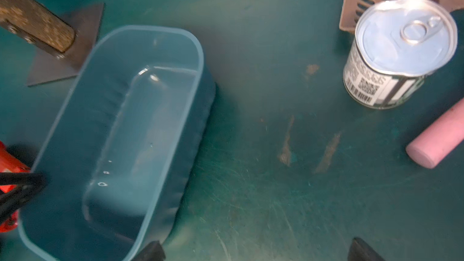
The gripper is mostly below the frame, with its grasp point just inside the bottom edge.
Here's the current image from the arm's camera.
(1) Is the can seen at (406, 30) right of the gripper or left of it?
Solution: I'd say right.
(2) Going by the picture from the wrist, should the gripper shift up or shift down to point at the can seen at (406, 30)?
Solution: Direction: up.
